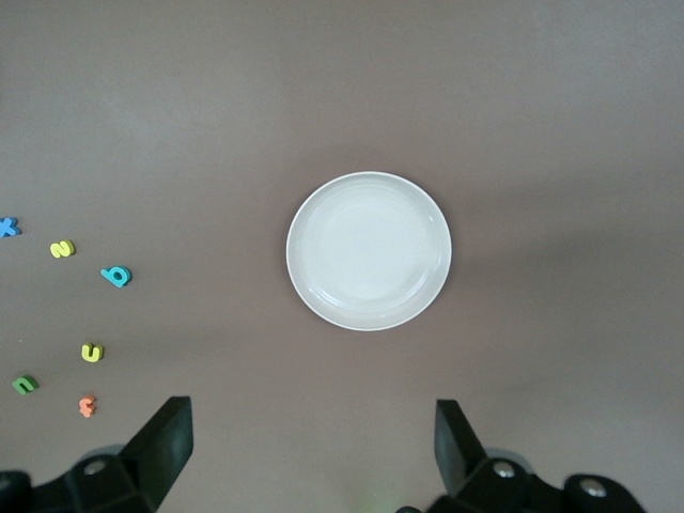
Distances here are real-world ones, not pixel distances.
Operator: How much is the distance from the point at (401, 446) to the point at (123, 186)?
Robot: 0.514 m
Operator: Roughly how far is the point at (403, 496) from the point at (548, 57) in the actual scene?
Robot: 0.624 m
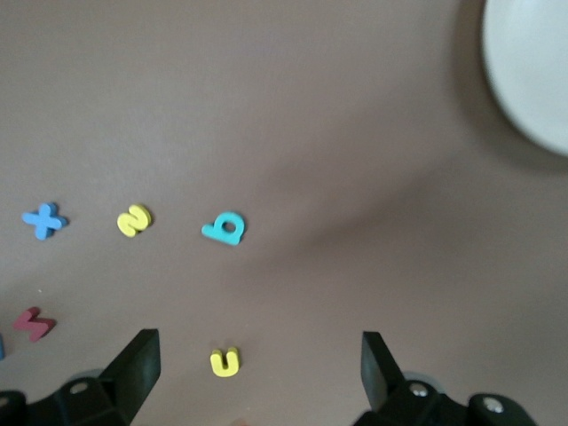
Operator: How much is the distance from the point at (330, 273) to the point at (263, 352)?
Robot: 0.096 m
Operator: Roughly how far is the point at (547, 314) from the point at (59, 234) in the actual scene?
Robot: 0.432 m
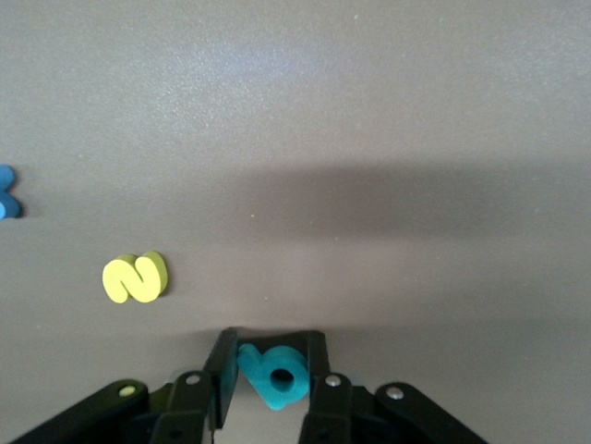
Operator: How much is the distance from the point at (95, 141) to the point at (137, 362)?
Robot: 0.100 m
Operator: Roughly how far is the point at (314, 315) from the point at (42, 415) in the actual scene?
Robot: 0.144 m
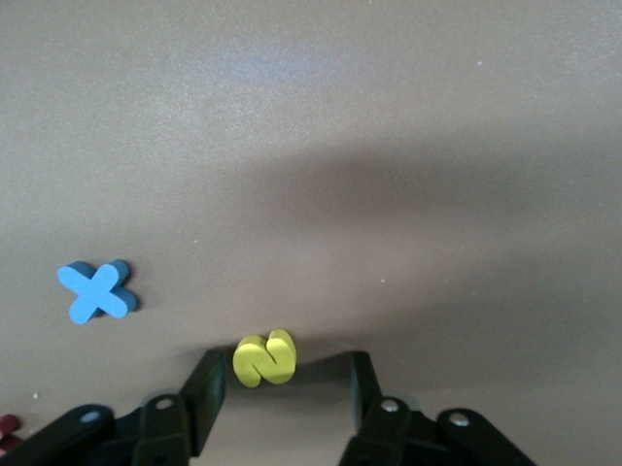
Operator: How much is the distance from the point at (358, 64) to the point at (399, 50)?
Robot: 0.015 m
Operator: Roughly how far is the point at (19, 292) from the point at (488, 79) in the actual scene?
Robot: 0.198 m
